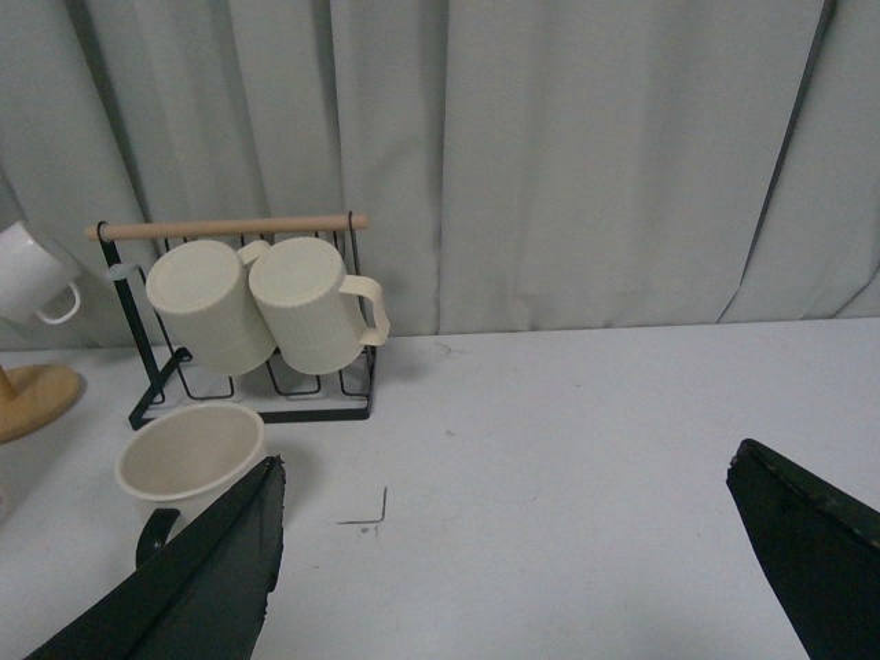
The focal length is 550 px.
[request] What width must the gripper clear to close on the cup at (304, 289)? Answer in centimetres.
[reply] Approximately 8.6 cm
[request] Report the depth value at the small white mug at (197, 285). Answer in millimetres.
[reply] Approximately 422 mm
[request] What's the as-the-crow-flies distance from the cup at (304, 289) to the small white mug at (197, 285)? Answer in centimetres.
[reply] Approximately 8.5 cm
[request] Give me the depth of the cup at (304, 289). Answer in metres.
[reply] Approximately 0.417 m
